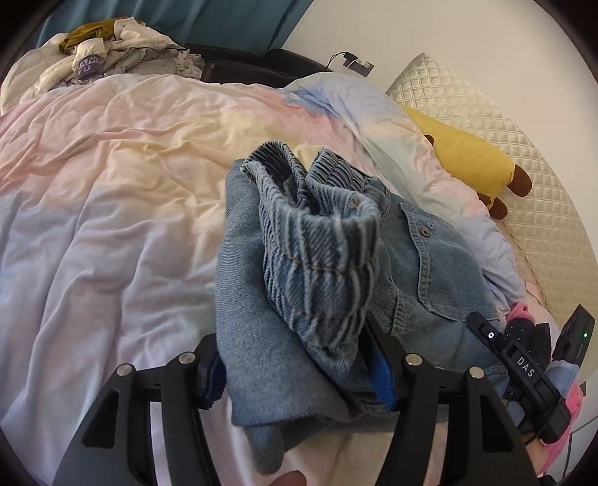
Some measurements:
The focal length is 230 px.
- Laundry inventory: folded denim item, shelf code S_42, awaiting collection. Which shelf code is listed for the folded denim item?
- The listed shelf code is S_42.
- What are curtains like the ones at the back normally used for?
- They are used to block light and give privacy at a window.
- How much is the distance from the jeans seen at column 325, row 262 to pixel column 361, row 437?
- 0.159 m
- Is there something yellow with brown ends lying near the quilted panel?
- Yes, there is.
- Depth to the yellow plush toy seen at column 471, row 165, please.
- 0.443 m
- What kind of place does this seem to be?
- It looks like a bedroom, with a bed taking up most of the view.
